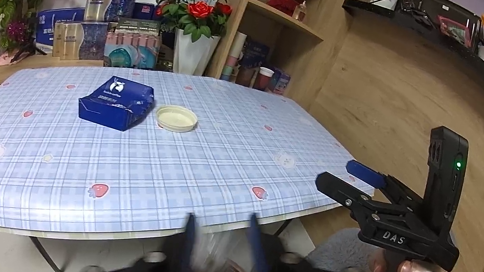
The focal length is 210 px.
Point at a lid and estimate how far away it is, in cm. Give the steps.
Pixel: (174, 118)
Edge pixels: (156, 114), (196, 123)
Apparent size = sqrt((196 - 156)^2 + (123 - 114)^2) = 41 px
True size ≈ 9.2 cm
Depth = focal length * true size / apparent size = 210 * 9.2 / 41 = 47.1 cm
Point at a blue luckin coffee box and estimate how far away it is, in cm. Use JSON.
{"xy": [120, 100], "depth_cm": 41.2}
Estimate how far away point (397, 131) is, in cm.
58.5
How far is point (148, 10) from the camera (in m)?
0.697
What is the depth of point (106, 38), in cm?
54.3
